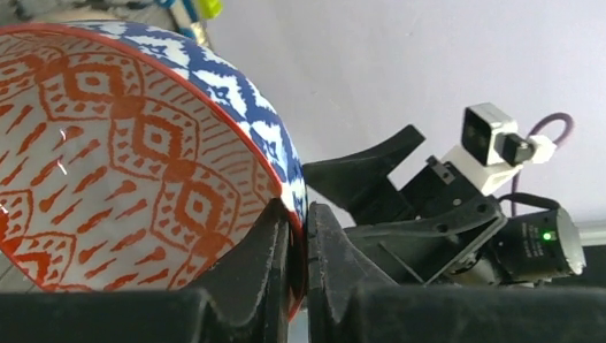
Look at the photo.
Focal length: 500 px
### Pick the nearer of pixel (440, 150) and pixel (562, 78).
pixel (562, 78)

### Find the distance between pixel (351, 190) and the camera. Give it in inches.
approximately 17.9 inches

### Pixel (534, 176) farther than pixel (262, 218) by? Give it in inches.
approximately 28.8 inches

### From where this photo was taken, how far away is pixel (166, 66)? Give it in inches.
approximately 4.6 inches

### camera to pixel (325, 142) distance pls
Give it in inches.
approximately 34.9 inches

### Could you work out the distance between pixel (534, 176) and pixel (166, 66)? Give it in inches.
approximately 33.4 inches

